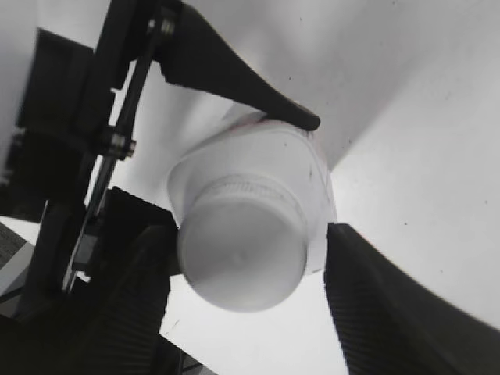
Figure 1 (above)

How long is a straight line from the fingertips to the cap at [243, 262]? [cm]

Distance is 0.9 cm.

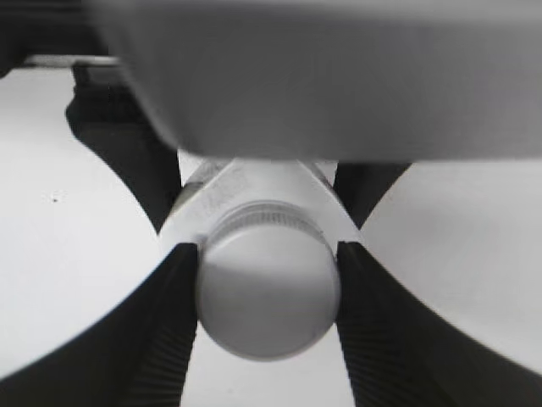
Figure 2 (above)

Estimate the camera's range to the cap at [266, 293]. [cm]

I'd estimate 10.7 cm.

